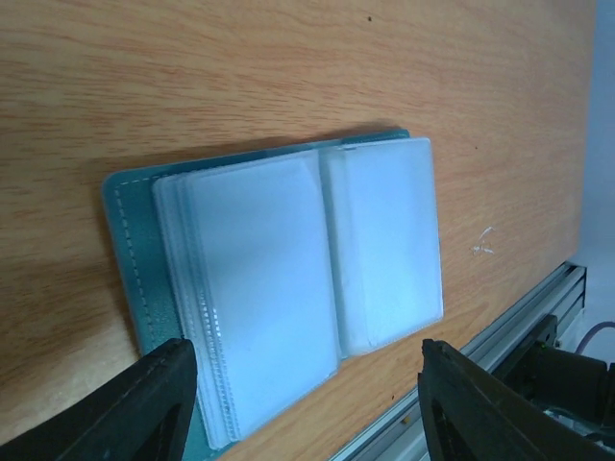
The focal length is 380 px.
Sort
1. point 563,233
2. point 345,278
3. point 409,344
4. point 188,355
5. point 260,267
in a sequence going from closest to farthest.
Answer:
point 188,355, point 260,267, point 345,278, point 409,344, point 563,233

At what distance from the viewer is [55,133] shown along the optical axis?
95 mm

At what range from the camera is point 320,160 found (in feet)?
0.50

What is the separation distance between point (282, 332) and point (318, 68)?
0.11 metres

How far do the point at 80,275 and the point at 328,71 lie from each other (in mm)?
123

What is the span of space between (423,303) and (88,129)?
16.1cm

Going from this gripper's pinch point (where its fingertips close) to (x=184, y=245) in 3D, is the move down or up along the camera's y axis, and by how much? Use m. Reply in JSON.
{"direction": "up", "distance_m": 0.029}

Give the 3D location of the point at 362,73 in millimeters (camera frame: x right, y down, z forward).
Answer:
(28, -73, 178)

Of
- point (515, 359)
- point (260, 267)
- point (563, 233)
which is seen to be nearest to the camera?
point (260, 267)

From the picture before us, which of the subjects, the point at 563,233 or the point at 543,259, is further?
the point at 563,233

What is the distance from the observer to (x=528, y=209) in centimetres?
37.4

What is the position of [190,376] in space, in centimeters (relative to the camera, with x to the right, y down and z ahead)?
(-3.0, 3.9, 9.9)

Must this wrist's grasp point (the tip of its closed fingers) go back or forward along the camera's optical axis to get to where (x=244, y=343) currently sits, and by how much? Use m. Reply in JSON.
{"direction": "forward", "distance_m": 0.032}

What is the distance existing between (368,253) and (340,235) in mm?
17

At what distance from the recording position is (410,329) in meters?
0.19

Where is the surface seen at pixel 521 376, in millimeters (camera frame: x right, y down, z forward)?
(211, 144, 362)

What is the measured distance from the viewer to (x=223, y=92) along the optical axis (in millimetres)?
128

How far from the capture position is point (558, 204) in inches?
18.04

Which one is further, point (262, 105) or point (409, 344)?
point (409, 344)

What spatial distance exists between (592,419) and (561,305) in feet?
0.69

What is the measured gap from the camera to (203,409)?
123mm

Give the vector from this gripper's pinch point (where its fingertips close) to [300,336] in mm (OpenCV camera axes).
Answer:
(-2, 8, 51)

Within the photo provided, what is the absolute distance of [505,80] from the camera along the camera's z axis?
30.4 cm

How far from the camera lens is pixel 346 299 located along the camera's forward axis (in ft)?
0.53

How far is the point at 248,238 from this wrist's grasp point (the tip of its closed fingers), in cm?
4.7

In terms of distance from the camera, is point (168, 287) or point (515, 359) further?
point (515, 359)
